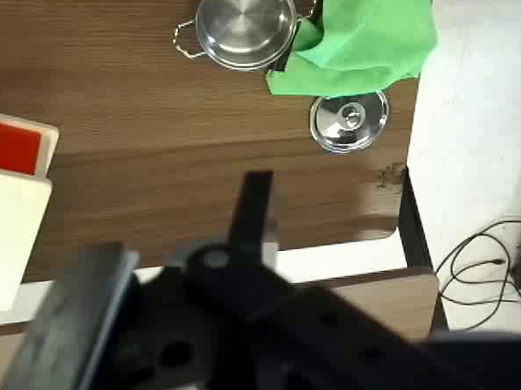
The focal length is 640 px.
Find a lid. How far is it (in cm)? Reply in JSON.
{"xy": [346, 117], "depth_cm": 74.6}
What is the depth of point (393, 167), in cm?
80.3
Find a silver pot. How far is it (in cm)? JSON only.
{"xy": [244, 23], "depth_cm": 65.5}
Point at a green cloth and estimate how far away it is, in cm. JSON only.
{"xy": [373, 40], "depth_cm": 67.8}
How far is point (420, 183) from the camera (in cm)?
179.8
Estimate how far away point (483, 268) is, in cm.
203.7
